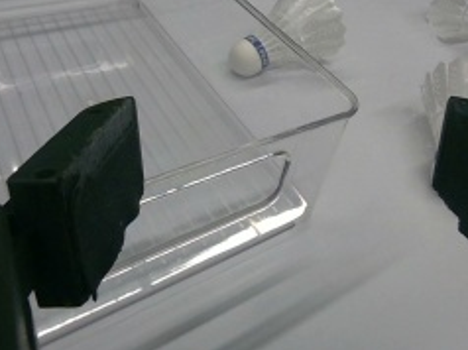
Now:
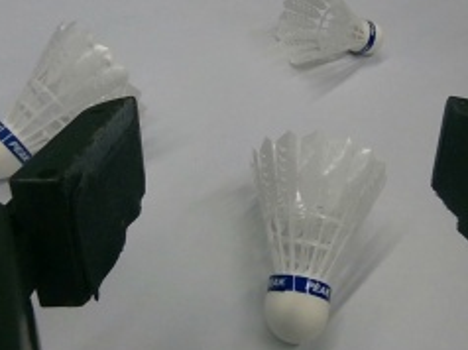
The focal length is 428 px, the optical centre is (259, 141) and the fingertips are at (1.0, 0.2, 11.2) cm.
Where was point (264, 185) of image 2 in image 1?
[436, 94]
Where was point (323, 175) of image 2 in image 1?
out of view
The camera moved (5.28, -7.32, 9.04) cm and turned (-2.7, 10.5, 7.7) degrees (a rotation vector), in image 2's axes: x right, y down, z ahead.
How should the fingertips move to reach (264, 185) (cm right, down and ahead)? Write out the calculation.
Match in image 1: (436, 94)
Lens distortion: small
With the camera's turn undone = (436, 94) rotated by (2.7, -10.5, -7.7) degrees = (342, 59)
Disparity in y = 59 - 185 = -126 px
Pixels from centre = 59 - 141 = -82 px
Depth = (focal length * move down - pixels from centre * move ahead) / disparity = (428 * (-7.32) - (-82) * 9.04) / (-126) = (-3132.96 - (-741.28)) / (-126) = -2391.68 / (-126) = 19.0 cm
Right of the camera = (x - centre x) * depth / focal length = (264 - 259) * 19.0 / 428 = 0.2 cm
Down from the camera = (y - centre y) * depth / focal length = (185 - 141) * 19.0 / 428 = 2.0 cm
Offset = (right, down, depth) - fingertips = (0.2, 2.0, 19.0) - (1.0, 0.2, 11.2) = (-0.8, 1.8, 7.8) cm
Between the fingers? no
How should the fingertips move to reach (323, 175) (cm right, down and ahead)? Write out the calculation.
Match in image 1: out of view, so can't triangulate
Depth by eye ≈ 18.1 cm
Right of the camera = (x - centre x) * depth / focal length = (323 - 259) * 18.1 / 428 = 2.7 cm
Down from the camera = (y - centre y) * depth / focal length = (175 - 141) * 18.1 / 428 = 1.4 cm
Offset = (right, down, depth) - fingertips = (2.7, 1.4, 18.1) - (1.0, 0.2, 11.2) = (1.7, 1.2, 6.9) cm
Between the fingers? no
